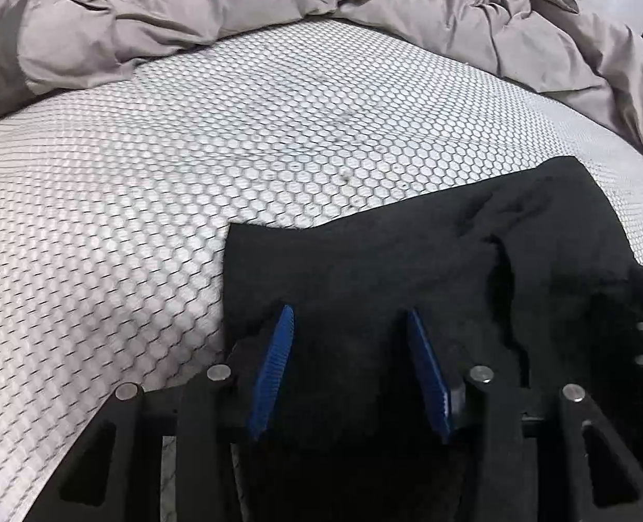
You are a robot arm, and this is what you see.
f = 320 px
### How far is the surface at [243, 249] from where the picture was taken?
16cm

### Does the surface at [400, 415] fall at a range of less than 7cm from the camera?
no

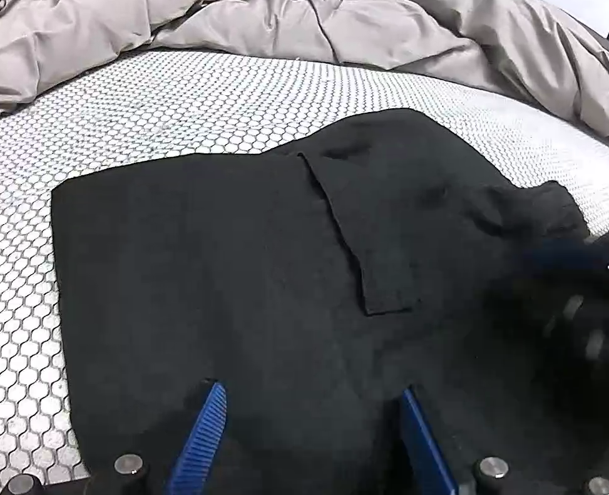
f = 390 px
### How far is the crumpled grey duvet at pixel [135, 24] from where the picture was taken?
37cm

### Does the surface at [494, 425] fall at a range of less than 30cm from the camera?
yes

